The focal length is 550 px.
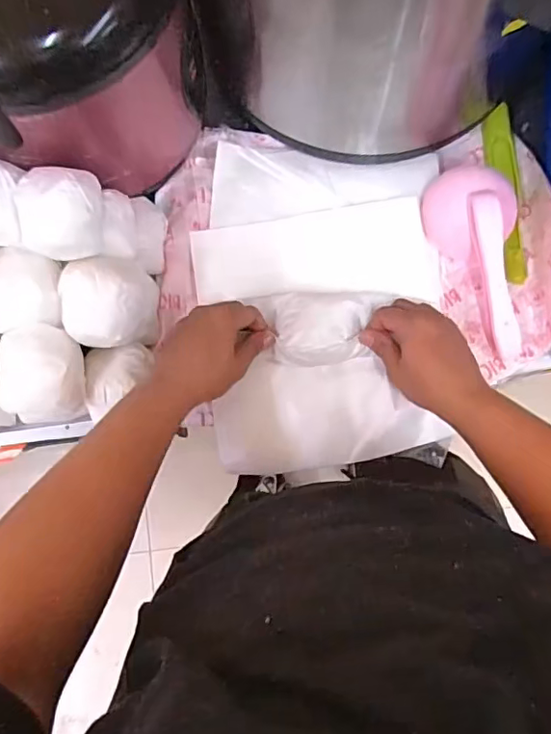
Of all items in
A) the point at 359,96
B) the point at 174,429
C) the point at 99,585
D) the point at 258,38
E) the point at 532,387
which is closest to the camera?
the point at 99,585

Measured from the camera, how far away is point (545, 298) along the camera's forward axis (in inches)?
22.52

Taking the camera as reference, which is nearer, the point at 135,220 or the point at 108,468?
the point at 108,468

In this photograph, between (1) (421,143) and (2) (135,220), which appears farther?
(1) (421,143)

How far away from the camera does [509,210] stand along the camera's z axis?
575 mm

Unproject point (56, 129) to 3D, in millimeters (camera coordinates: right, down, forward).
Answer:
(-193, -209, 484)

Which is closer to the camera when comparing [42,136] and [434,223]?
[42,136]

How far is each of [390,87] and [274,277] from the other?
0.220 meters

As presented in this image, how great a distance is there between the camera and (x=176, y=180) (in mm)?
616

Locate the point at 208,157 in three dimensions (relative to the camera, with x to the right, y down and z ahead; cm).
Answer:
(-7.6, -23.7, 62.3)

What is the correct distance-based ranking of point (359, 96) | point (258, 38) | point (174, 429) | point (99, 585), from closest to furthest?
point (99, 585)
point (174, 429)
point (258, 38)
point (359, 96)

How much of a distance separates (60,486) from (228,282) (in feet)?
0.955

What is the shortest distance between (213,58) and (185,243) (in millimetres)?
177

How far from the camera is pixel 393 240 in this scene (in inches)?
23.52

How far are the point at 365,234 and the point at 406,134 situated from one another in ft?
0.377

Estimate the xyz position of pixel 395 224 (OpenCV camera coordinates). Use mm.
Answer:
(131, -155, 599)

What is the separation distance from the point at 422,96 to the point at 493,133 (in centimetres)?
12.2

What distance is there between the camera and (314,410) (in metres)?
0.556

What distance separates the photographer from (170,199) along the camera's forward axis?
60.9 centimetres

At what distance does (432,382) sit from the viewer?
1.566ft

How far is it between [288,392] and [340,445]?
0.074 metres

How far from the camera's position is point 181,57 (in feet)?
1.592

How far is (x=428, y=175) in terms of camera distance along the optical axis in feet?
1.968
